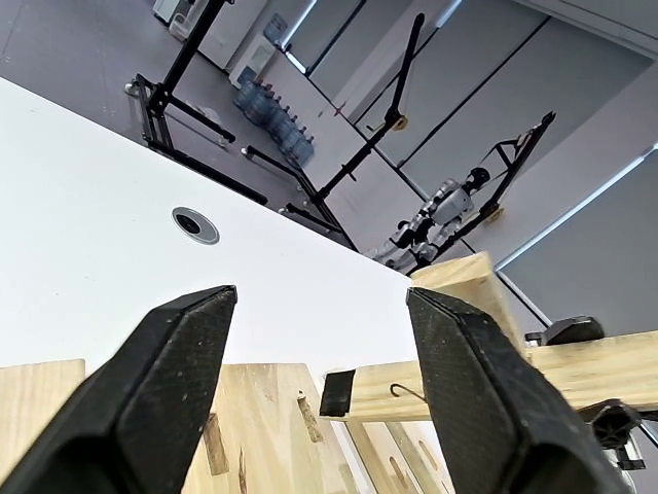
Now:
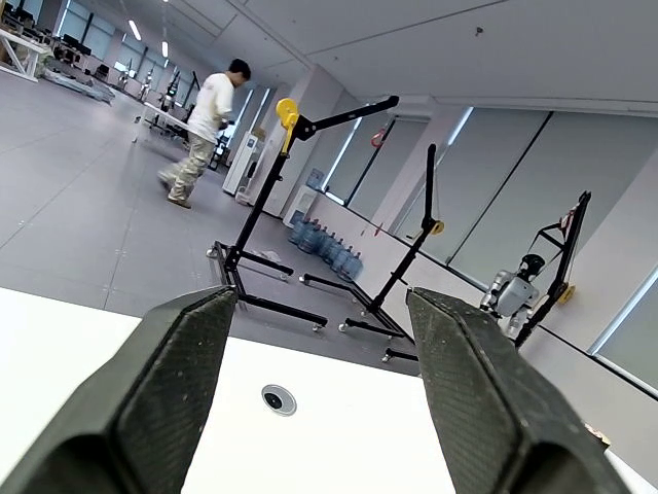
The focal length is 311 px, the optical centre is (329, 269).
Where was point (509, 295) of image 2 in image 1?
[448, 205]
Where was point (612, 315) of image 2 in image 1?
[525, 239]
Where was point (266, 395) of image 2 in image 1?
[179, 217]
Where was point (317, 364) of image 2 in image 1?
[249, 207]
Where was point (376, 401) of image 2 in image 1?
[311, 258]
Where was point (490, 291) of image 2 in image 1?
[433, 198]
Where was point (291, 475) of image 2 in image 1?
hidden
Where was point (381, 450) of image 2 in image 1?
[309, 297]
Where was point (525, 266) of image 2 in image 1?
[472, 178]
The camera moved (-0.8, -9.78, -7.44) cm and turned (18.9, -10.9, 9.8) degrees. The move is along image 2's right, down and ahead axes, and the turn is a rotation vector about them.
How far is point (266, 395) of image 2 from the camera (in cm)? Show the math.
In image 1: (179, 217)
Lens distortion: small
Without the rotation = (179, 217) rotated by (-18.9, 10.9, -9.8) degrees = (248, 340)
Shift in y = 340 - 395 = -55 px
Pixels from centre = 340 - 269 = 71 px
Depth = (focal length * move down - pixels from centre * move ahead) / shift = (311 * (-9.78) - 71 * (-7.44)) / (-55) = (-3041.58 - (-528.24)) / (-55) = -2513.34 / (-55) = 45.7 cm
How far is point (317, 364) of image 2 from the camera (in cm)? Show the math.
In image 1: (249, 207)
Lens distortion: small
Without the rotation = (249, 207) rotated by (-18.9, 10.9, -9.8) degrees = (310, 320)
Shift in y = 320 - 364 = -44 px
Pixels from centre = 320 - 269 = 51 px
Depth = (focal length * move down - pixels from centre * move ahead) / shift = (311 * (-9.78) - 51 * (-7.44)) / (-44) = (-3041.58 - (-379.44)) / (-44) = -2662.14 / (-44) = 60.5 cm
